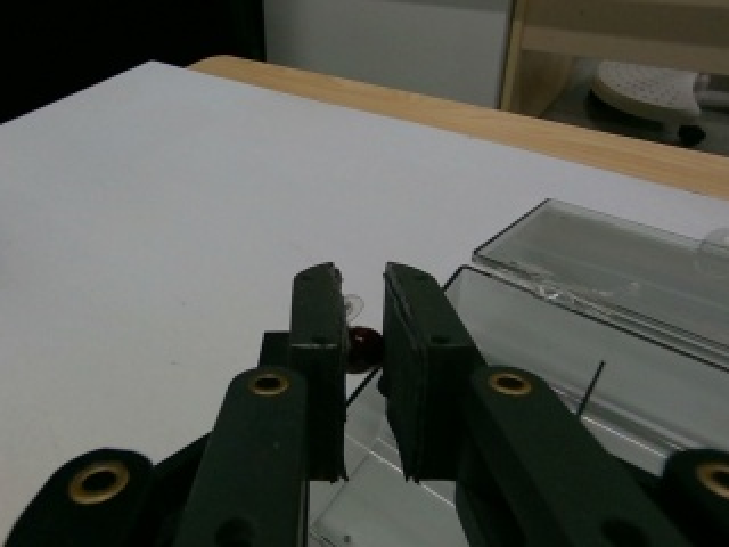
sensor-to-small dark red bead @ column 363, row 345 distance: 10.0 centimeters
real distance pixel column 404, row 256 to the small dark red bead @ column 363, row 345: 18.8 centimeters
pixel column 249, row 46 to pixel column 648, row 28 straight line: 99.6 centimeters
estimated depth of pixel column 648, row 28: 116.5 centimeters
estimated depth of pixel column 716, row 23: 110.8 centimeters
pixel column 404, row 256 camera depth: 28.5 centimeters
